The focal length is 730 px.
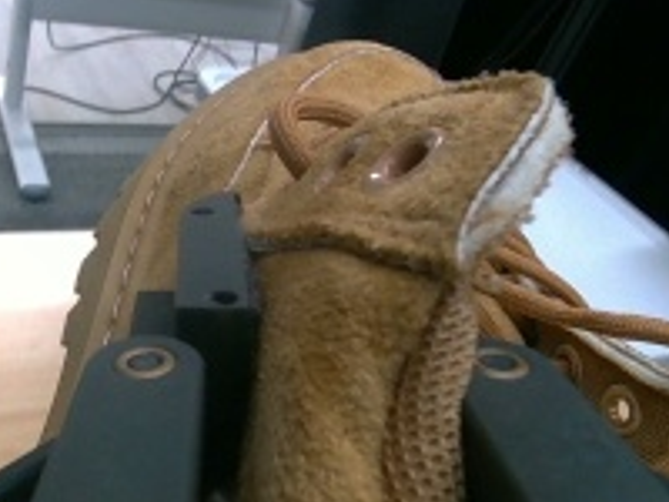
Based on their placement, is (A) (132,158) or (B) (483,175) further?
(A) (132,158)

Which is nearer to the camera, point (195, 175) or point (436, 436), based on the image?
point (436, 436)

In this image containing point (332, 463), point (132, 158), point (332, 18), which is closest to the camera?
point (332, 463)

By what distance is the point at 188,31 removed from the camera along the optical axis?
1.88 meters

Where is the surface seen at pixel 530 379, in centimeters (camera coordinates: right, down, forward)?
(2.0, 1.4, 7.9)

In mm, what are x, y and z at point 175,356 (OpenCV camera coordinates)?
(-17, 11, 77)

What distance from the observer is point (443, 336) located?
0.255 feet

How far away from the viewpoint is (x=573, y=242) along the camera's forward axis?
413 millimetres

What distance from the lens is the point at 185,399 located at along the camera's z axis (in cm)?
7.0

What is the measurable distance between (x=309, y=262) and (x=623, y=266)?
361mm

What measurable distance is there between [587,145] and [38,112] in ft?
4.40

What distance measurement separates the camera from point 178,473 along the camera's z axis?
0.06m

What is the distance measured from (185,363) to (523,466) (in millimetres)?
34

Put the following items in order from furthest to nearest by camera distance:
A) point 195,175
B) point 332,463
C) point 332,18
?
point 332,18 > point 195,175 > point 332,463

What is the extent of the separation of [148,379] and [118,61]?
2.27 metres

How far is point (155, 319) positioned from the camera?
0.09 metres

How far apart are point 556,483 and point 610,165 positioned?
1763 mm

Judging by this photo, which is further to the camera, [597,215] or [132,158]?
[132,158]

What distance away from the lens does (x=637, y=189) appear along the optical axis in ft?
5.46

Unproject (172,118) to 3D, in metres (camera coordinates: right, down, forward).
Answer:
(-0.463, -0.374, 2.022)

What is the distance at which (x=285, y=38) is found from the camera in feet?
6.59

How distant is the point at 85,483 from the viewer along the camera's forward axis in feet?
0.19
